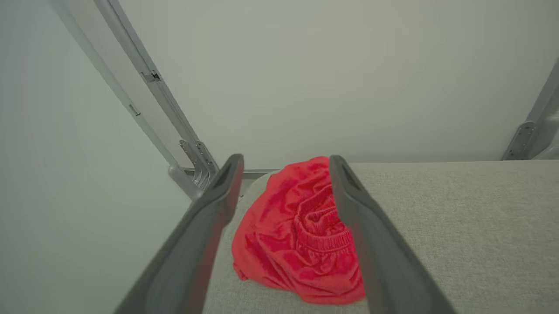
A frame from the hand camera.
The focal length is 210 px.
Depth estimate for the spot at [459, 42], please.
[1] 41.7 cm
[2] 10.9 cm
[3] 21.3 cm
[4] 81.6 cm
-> [1] 41.7 cm
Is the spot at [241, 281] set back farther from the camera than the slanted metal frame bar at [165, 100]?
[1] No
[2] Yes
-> [1] No
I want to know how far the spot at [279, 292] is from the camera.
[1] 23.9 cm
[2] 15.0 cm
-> [1] 23.9 cm
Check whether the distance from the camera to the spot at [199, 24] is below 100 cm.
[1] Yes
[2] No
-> [1] Yes
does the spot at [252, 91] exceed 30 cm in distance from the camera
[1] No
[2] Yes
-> [2] Yes
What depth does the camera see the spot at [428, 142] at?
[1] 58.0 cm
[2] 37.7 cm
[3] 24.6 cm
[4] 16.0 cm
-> [1] 58.0 cm
